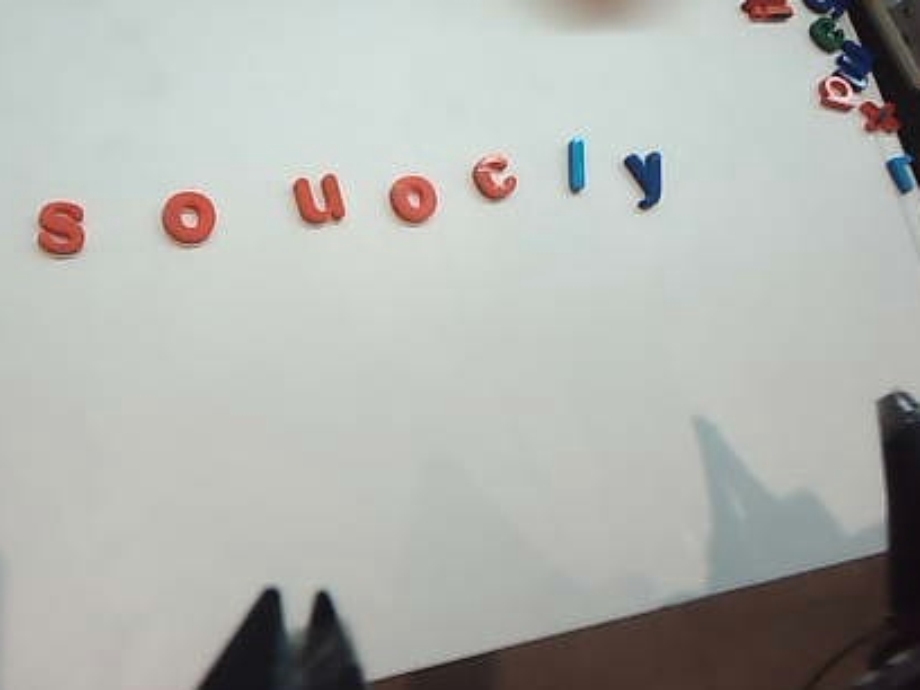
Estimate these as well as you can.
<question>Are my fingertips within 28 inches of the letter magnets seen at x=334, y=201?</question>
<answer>Yes</answer>
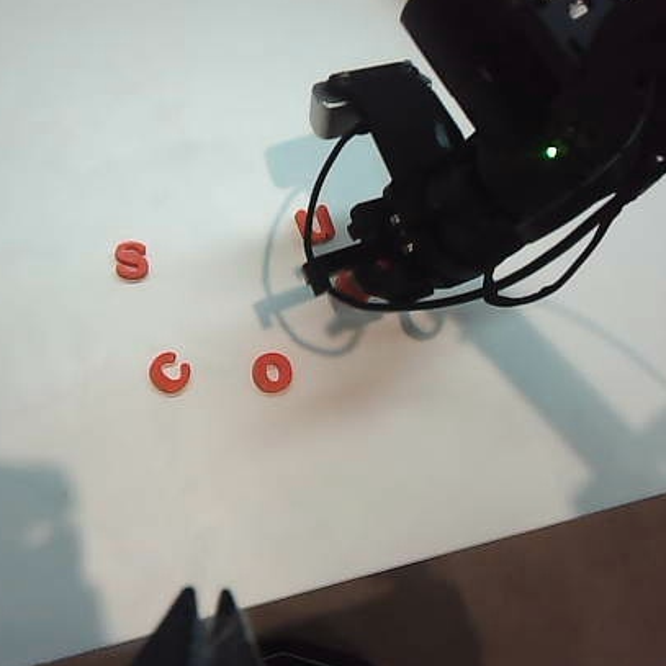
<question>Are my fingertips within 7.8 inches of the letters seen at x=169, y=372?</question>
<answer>No</answer>
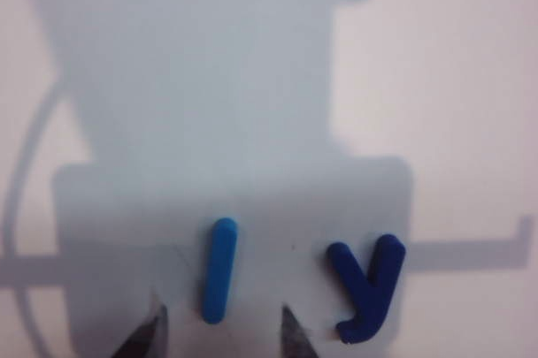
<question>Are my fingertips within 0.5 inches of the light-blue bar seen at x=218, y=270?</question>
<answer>No</answer>
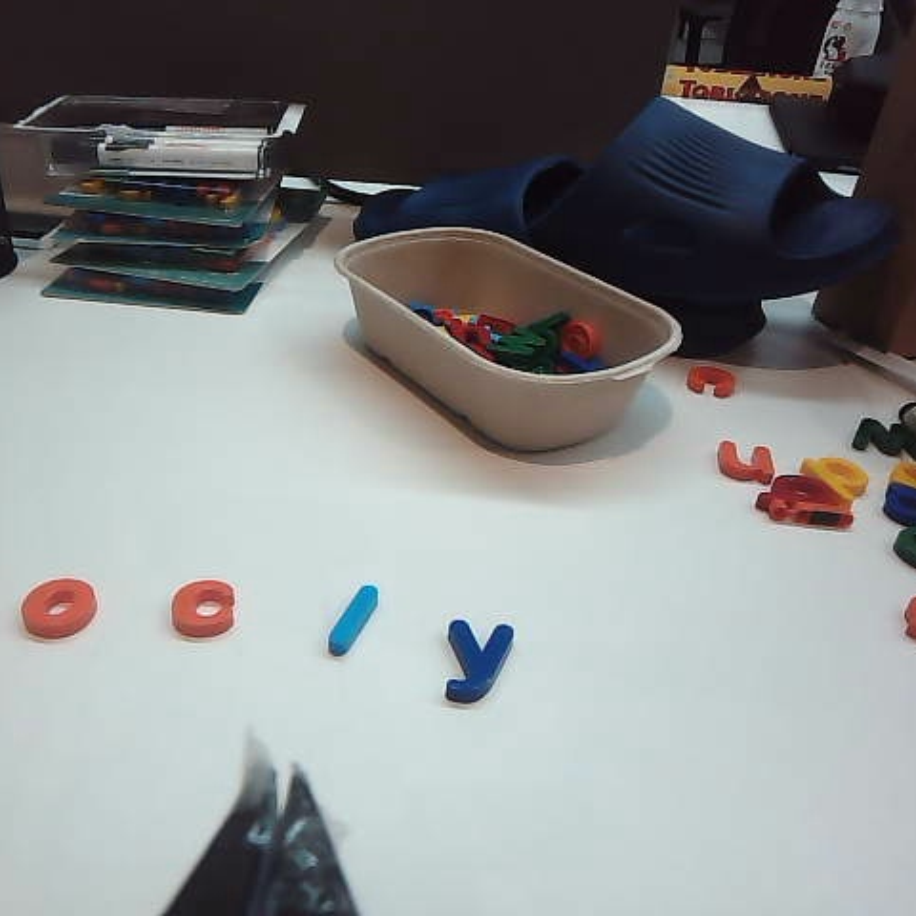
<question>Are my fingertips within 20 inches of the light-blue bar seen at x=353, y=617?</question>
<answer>Yes</answer>
